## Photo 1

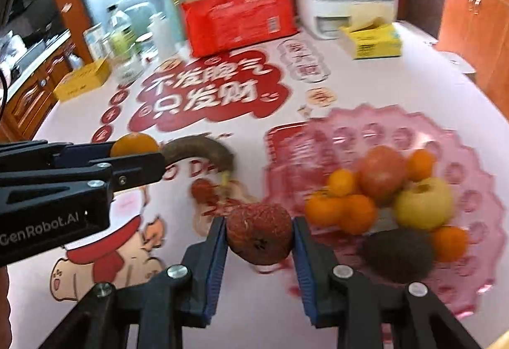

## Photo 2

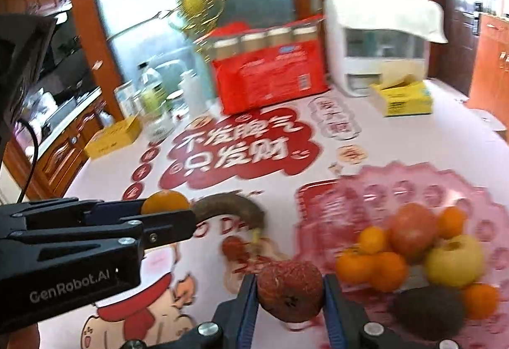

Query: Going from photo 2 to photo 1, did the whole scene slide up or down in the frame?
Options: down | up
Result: up
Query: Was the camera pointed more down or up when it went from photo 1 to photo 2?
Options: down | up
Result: up
